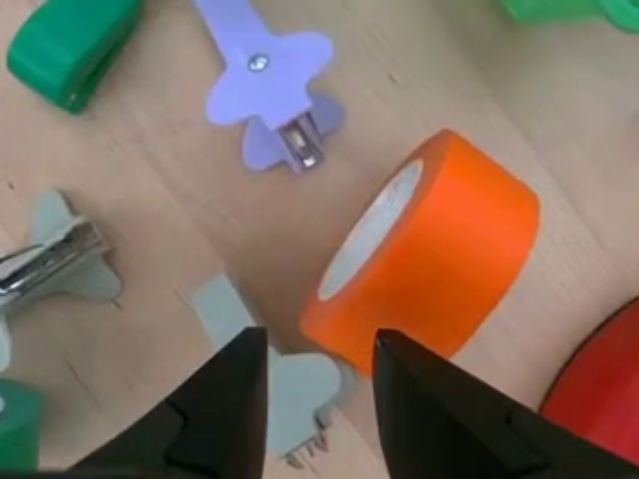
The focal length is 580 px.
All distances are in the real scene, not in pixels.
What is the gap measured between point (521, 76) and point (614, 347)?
3.29 inches

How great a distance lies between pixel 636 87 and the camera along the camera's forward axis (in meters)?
0.181

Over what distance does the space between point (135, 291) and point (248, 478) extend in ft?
0.346

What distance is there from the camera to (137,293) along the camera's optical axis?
0.172 m

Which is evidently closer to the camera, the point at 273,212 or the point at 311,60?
the point at 311,60

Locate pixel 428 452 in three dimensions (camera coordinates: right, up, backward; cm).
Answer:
(1.5, -2.9, -7.9)

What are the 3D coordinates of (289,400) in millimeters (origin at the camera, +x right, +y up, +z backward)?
(-7, -38, -137)

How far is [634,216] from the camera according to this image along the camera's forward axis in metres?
0.184

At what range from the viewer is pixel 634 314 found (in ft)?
0.587

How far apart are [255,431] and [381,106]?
117mm

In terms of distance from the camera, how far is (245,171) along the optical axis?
17.2cm

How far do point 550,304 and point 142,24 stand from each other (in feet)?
0.485

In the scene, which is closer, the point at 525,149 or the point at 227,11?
the point at 227,11

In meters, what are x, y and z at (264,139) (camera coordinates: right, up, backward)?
(-0.016, 0.029, -0.169)

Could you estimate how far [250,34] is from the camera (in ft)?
0.458

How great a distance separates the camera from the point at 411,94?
175 millimetres

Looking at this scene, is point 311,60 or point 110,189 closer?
point 311,60

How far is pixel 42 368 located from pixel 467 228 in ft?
0.435

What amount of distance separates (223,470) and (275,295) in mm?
116

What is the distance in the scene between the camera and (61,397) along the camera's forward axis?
17.3 cm

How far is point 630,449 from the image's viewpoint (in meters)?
0.165
